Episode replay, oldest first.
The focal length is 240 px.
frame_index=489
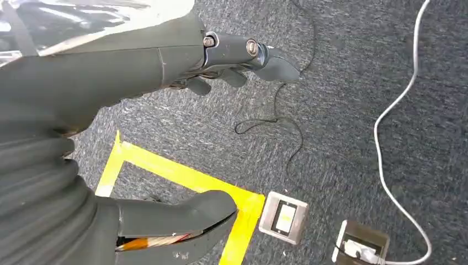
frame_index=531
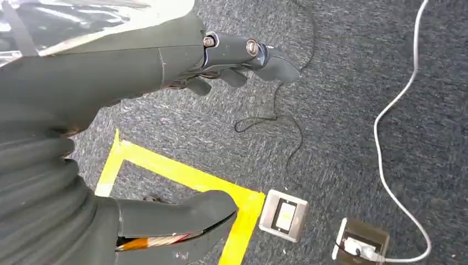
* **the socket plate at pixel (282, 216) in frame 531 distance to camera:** 0.70 metres
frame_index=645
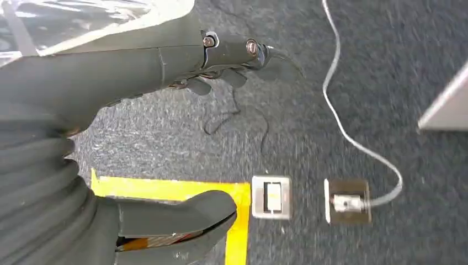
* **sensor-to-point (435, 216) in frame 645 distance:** 0.65 metres
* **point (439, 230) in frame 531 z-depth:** 0.61 metres
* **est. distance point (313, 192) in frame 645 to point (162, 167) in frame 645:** 0.51 metres
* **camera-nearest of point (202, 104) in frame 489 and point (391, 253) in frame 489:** point (391, 253) in frame 489
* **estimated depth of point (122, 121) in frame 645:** 0.90 metres
